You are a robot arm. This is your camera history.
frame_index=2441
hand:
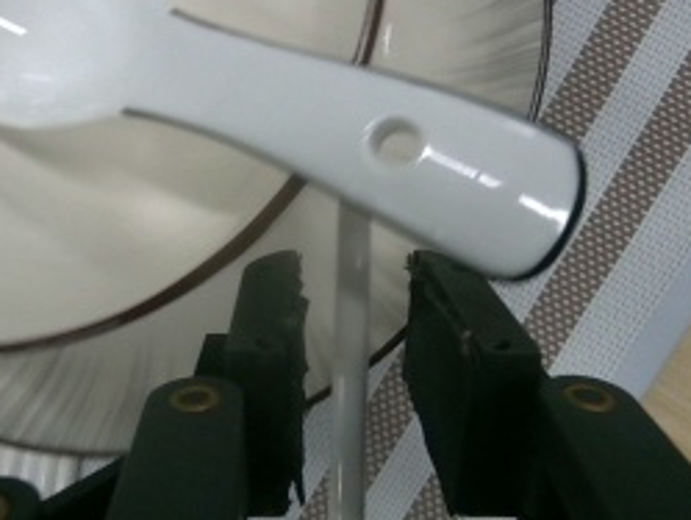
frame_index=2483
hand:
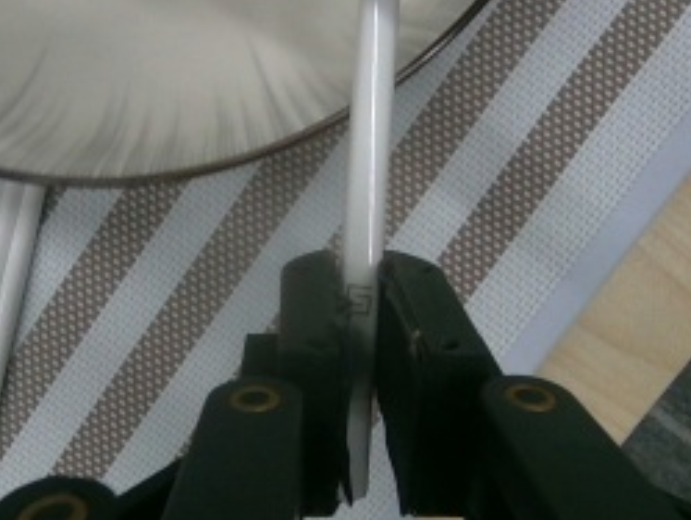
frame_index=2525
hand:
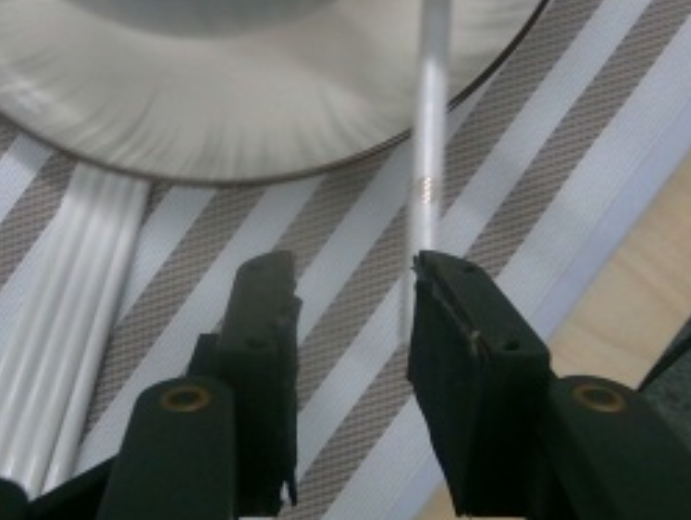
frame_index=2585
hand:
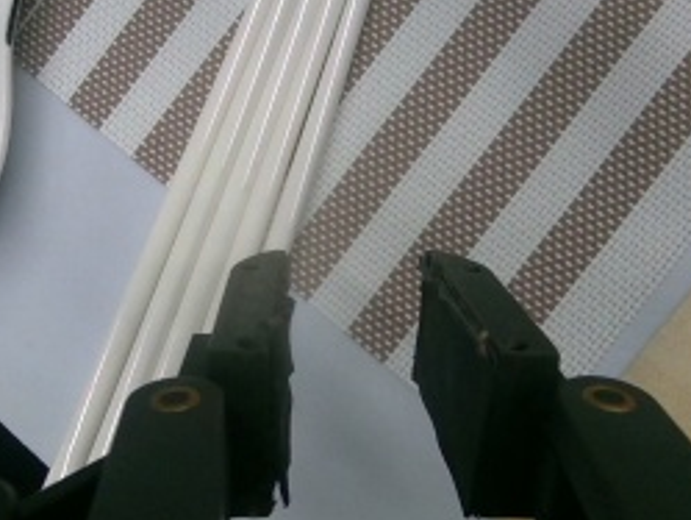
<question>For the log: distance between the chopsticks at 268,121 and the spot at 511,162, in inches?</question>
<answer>2.3 inches</answer>
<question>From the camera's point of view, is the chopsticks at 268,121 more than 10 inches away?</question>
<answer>no</answer>
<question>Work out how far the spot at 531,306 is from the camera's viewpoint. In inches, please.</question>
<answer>5.6 inches</answer>
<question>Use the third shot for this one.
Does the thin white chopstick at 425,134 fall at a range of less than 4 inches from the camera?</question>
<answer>no</answer>
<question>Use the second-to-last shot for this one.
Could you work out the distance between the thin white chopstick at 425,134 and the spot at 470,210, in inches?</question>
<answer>1.9 inches</answer>
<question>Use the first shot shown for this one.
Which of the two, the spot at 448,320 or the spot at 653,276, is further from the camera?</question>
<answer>the spot at 653,276</answer>
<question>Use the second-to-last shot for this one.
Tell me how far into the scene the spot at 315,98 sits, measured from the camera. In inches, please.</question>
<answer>6.4 inches</answer>
